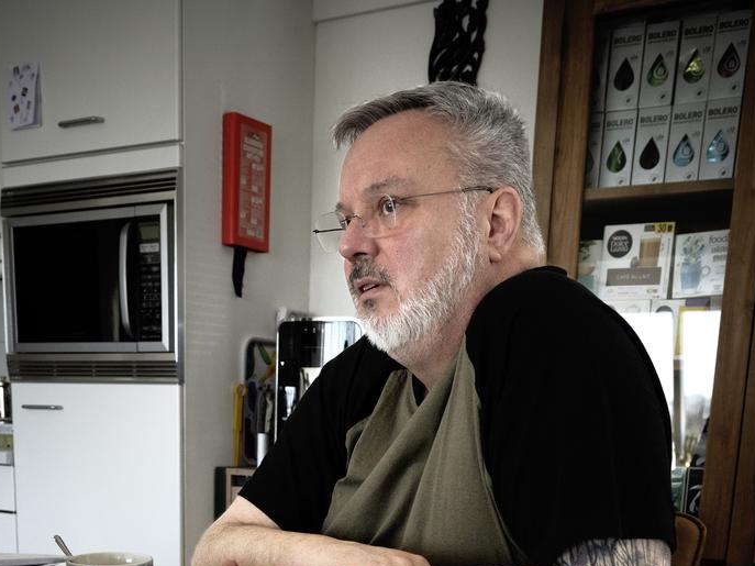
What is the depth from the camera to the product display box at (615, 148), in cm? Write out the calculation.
Edge pixels: (620, 111), (613, 187)
Real span parallel to the image plane ≈ 22.4 cm
Apparent span = √((620 − 613)² + (187 − 111)²) = 76 px
Focal length ≈ 630 px
Depth = focal length × real span / apparent span = 630 × 22.4 / 76 = 185.7 cm
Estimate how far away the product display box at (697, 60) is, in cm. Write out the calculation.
Edge pixels: (701, 14), (690, 103)
Real span parallel to the image plane ≈ 24.9 cm
Apparent span = √((701 − 690)² + (103 − 14)²) = 90 px
Depth = focal length × real span / apparent span = 630 × 24.9 / 90 = 174.3 cm
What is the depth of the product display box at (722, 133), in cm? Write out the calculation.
Edge pixels: (724, 98), (715, 179)
Real span parallel to the image plane ≈ 22.2 cm
Apparent span = √((724 − 715)² + (179 − 98)²) = 81 px
Depth = focal length × real span / apparent span = 630 × 22.2 / 81 = 172.7 cm
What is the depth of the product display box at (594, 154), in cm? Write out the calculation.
Edge pixels: (597, 112), (590, 187)
Real span parallel to the image plane ≈ 22.1 cm
Apparent span = √((597 − 590)² + (187 − 112)²) = 75 px
Depth = focal length × real span / apparent span = 630 × 22.1 / 75 = 185.6 cm
